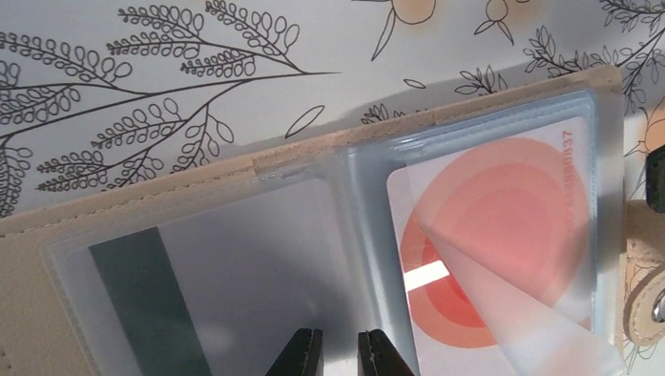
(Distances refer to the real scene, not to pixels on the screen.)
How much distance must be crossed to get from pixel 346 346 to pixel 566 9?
0.335 ft

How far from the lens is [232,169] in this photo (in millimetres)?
90

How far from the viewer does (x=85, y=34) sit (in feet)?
0.253

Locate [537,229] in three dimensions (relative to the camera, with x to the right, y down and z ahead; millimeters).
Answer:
(52, 10, 103)

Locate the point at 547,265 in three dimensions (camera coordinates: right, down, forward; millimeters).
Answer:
(56, 20, 106)

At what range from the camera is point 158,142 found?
8.4 centimetres

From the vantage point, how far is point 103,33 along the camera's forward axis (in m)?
0.078

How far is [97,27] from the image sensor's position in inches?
3.06

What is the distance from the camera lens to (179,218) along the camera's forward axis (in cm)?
8.5

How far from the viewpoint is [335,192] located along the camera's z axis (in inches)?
3.55

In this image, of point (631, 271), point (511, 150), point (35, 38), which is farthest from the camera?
point (631, 271)

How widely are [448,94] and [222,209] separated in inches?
2.37

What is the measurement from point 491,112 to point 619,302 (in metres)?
0.082

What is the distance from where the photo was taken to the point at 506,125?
95 millimetres

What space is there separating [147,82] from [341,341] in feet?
0.231

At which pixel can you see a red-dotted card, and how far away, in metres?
(510, 213), 0.099 metres

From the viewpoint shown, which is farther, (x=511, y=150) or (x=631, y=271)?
(x=631, y=271)
